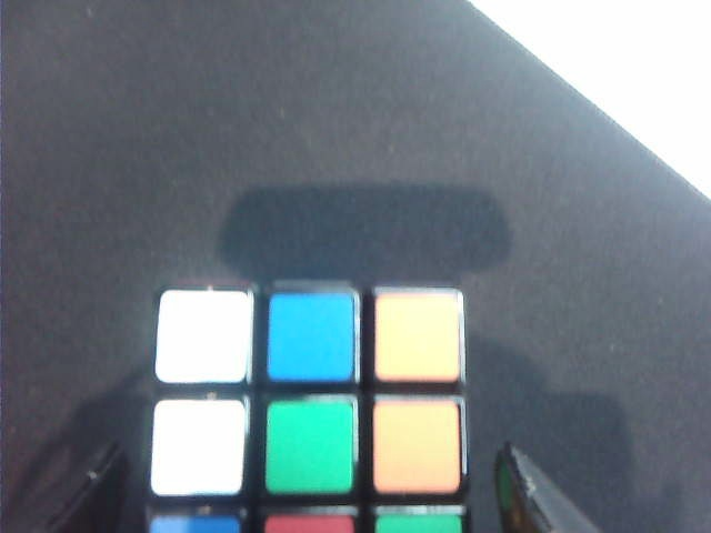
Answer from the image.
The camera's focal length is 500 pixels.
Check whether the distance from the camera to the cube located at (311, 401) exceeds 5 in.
No
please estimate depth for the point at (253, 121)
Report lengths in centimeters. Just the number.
15.3
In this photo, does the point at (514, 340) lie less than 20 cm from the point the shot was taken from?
Yes
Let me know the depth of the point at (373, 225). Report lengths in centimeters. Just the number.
15.0
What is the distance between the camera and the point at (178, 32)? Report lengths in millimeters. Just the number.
155
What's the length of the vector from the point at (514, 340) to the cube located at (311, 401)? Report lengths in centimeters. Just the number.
7.9
